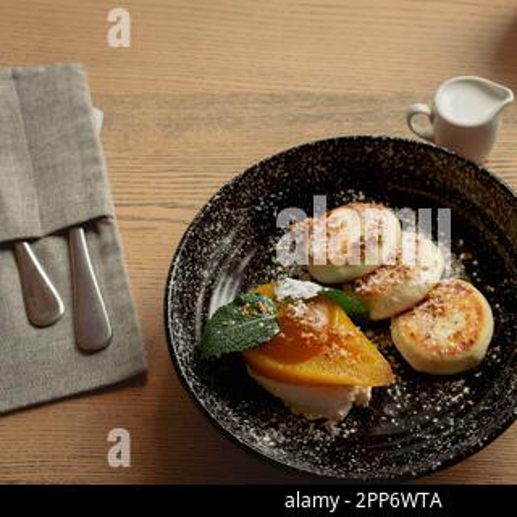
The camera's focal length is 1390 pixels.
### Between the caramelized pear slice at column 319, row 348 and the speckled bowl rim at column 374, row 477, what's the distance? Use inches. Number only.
3.6

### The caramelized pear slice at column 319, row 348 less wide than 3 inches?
Yes

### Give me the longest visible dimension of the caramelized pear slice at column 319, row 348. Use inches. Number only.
3.6

